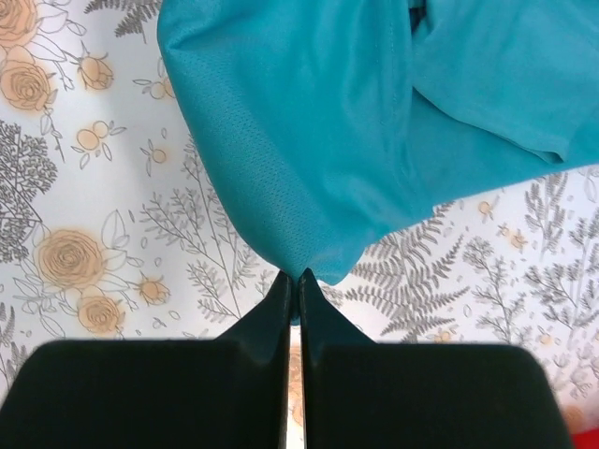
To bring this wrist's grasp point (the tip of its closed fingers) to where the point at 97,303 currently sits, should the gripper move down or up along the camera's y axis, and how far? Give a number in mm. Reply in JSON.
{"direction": "down", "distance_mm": 31}

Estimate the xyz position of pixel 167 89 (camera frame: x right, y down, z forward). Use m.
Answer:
(-0.081, -0.085, 0.222)

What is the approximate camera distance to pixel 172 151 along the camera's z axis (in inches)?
9.07

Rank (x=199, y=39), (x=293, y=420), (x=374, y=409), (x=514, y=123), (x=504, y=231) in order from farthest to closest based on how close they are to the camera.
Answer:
(x=504, y=231) > (x=514, y=123) > (x=199, y=39) > (x=293, y=420) > (x=374, y=409)

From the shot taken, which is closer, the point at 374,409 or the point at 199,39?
the point at 374,409

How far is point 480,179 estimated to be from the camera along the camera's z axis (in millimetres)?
256

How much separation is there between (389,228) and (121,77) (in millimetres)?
193

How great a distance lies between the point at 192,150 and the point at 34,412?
0.217 meters

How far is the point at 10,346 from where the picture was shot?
241mm

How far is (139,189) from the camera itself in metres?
0.232

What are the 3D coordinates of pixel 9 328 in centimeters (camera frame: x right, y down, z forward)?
(-19.0, 6.6, 23.8)

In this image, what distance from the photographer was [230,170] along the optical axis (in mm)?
144

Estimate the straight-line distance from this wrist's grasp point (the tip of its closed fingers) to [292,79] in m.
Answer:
0.106

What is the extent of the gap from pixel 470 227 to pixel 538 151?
0.069 metres

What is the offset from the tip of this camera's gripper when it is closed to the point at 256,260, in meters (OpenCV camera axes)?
(-0.028, 0.003, 0.106)

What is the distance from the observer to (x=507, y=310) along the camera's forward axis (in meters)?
0.297

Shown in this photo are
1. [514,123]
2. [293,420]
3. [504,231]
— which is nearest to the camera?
[293,420]

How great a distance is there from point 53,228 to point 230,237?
0.110 metres

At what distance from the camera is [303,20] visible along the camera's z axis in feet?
0.641

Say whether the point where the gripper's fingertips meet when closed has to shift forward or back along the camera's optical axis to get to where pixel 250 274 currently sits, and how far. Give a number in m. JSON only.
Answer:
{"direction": "forward", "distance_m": 0.107}

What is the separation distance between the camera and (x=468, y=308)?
290 millimetres

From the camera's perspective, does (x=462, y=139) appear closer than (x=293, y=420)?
No

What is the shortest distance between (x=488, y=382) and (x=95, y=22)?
0.845 ft

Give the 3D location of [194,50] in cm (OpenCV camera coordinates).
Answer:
(-3.9, -6.7, 13.6)

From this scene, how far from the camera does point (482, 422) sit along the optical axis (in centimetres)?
2.9

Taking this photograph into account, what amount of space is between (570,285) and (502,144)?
0.472 ft

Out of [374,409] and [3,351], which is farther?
[3,351]
